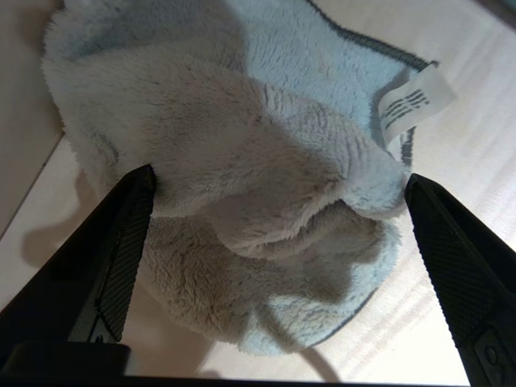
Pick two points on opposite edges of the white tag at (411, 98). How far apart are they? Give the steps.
True size: about 3.3 cm
Edges: (379, 123), (442, 75)
Size in the image = sqrt((442 - 379)^2 + (123 - 75)^2) = 79 px
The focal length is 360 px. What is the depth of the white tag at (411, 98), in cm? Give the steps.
Depth = focal length * true size / size in the image = 360 * 3.3 / 79 = 15.0 cm
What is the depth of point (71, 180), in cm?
16.6
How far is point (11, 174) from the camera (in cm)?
15.3
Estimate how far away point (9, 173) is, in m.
0.151
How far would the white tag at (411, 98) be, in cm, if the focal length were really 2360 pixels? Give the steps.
Depth = focal length * true size / size in the image = 2360 * 3.3 / 79 = 98.6 cm
